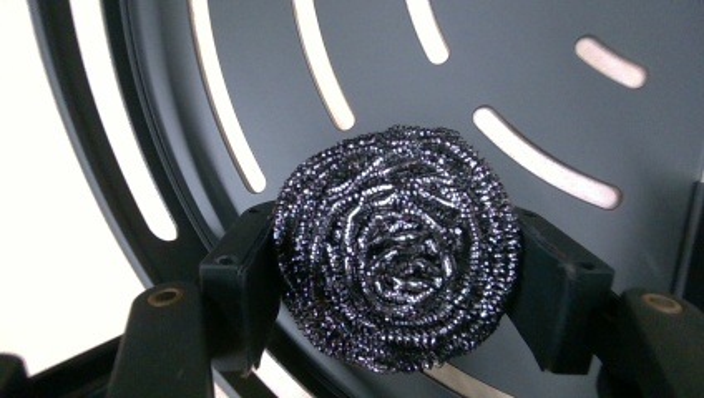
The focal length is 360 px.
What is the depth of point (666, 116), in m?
0.120
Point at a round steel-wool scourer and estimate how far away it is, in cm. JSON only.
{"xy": [397, 221], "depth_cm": 6.3}
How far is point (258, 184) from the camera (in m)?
0.138
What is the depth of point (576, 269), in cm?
6.3
